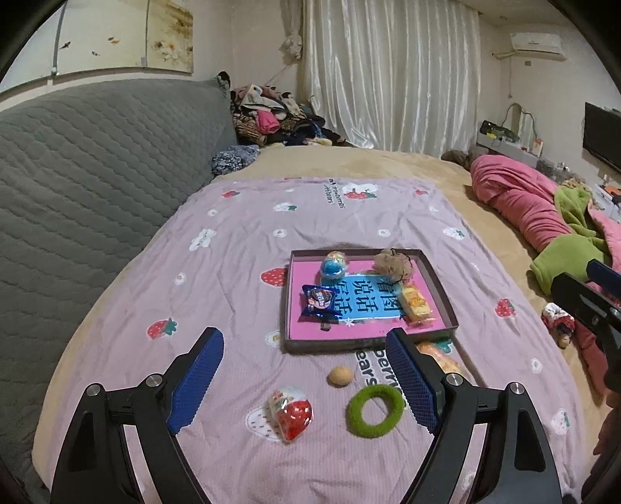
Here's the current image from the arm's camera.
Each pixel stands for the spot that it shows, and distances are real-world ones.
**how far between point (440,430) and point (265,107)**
201.7 centimetres

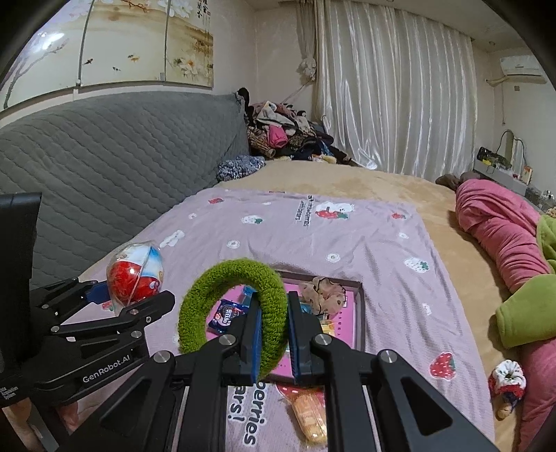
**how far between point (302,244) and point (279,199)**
32.8 centimetres

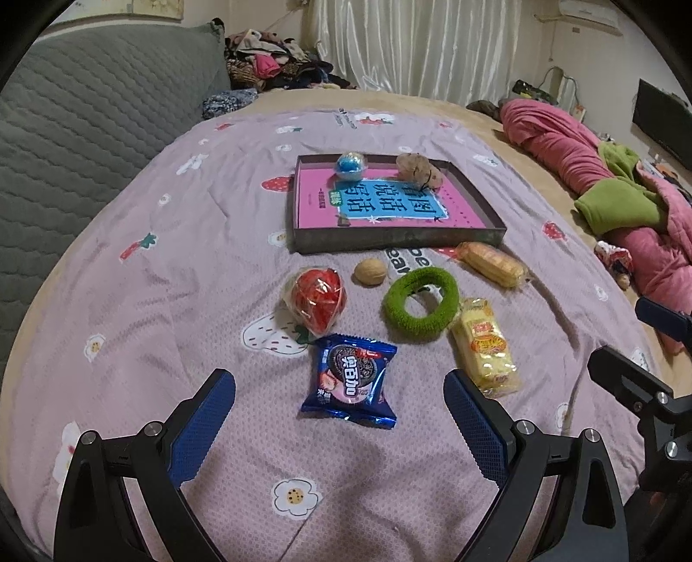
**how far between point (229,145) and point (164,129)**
41.3 centimetres

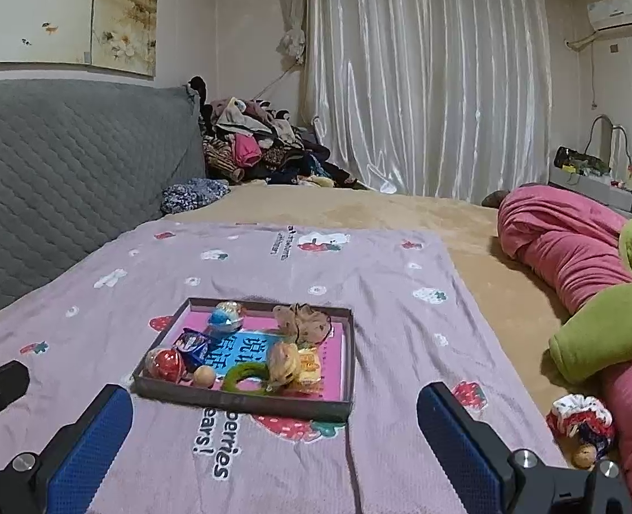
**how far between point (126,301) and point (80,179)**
55.6 centimetres

